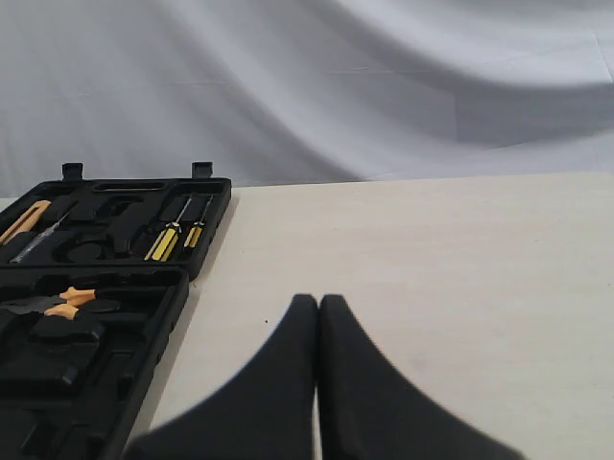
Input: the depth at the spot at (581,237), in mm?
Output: 536 mm
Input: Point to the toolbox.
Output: (96,287)
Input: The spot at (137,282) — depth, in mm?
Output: 471 mm
